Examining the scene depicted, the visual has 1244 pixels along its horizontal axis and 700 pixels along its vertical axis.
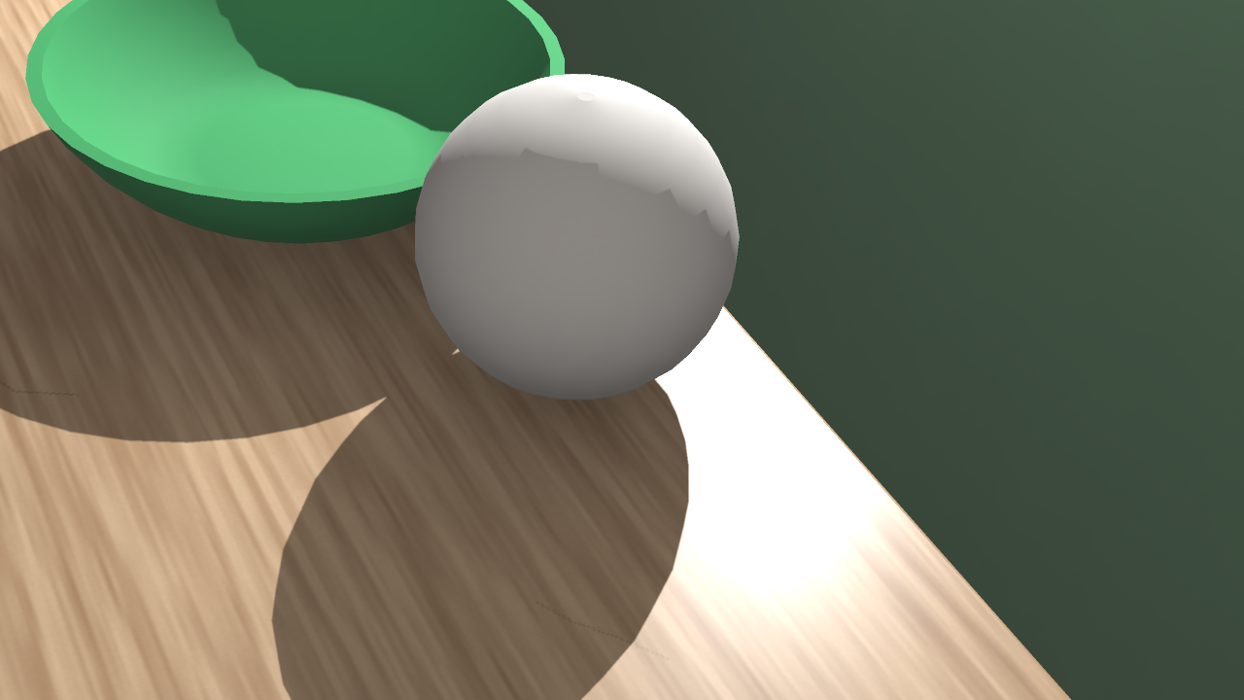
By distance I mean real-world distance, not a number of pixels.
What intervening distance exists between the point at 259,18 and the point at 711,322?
0.488 ft

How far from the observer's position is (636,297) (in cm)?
29.3

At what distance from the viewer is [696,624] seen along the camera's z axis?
0.933 feet

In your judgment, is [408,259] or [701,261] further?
[408,259]

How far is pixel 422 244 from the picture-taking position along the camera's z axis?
305 mm

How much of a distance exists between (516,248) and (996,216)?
1.598 feet

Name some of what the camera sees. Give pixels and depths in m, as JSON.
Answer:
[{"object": "bowl", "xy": [278, 102], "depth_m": 0.393}]

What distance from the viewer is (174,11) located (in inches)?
15.45

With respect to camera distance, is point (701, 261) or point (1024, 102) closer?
point (701, 261)

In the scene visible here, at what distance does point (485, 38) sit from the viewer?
1.287 feet

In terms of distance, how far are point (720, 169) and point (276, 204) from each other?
0.080 m

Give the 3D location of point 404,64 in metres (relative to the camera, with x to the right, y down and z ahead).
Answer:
(-0.048, -0.063, 0.400)

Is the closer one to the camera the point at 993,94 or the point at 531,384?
the point at 531,384

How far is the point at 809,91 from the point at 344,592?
60.7 centimetres

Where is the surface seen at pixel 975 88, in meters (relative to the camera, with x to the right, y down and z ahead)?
(0.144, -0.107, 0.738)

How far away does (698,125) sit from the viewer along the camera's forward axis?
0.963 meters

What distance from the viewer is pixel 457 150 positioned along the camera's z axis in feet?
0.990

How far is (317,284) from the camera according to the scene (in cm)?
34.9
